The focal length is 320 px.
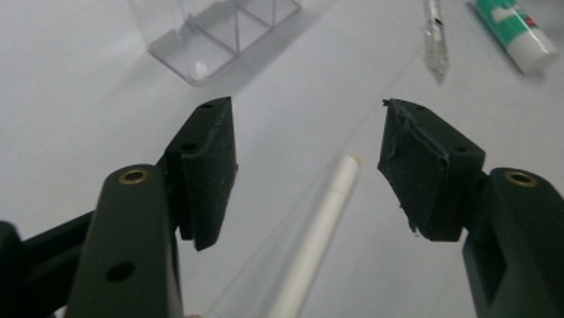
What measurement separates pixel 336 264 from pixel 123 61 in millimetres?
205

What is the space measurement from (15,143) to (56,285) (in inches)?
7.00

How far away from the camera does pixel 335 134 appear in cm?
21.4

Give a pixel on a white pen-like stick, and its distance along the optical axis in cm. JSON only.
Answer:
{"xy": [314, 237], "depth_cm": 17.4}

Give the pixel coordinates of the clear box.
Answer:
(214, 22)

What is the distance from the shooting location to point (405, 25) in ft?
0.894

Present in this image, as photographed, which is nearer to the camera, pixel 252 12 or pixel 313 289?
pixel 313 289

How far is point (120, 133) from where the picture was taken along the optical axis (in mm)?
205

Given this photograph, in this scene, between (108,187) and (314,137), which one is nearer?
(108,187)

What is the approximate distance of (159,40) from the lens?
0.693 ft

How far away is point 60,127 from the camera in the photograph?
0.671 ft

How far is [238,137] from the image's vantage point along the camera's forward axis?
20.9cm

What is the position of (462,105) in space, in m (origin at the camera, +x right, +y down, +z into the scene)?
(0.135, -0.040, 0.233)

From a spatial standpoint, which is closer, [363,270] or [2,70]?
[363,270]

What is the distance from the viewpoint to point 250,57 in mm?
243

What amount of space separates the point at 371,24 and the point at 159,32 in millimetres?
174

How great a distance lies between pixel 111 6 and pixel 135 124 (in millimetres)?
125

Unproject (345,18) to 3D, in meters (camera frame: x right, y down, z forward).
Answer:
(0.055, -0.123, 0.272)

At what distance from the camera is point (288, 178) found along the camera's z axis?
197 millimetres
